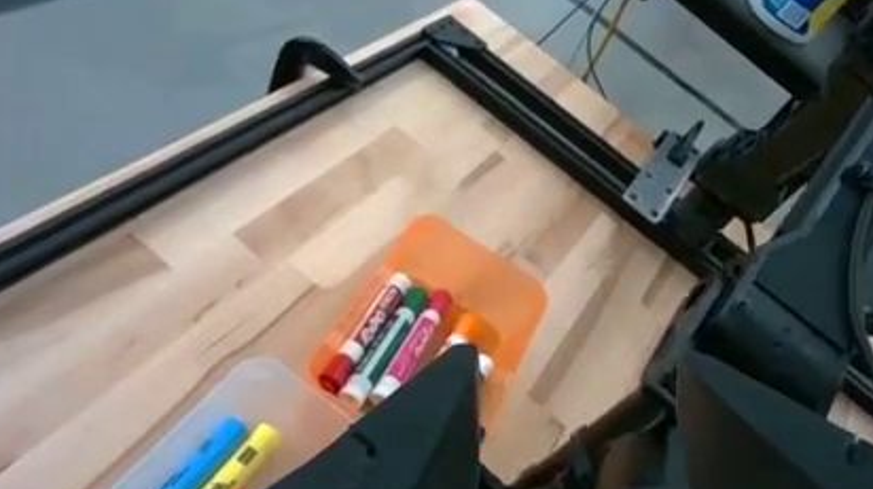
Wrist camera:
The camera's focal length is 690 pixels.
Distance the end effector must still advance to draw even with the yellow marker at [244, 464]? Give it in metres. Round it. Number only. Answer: 0.26
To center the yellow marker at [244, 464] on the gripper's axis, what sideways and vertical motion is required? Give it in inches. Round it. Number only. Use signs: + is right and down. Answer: -7, 8
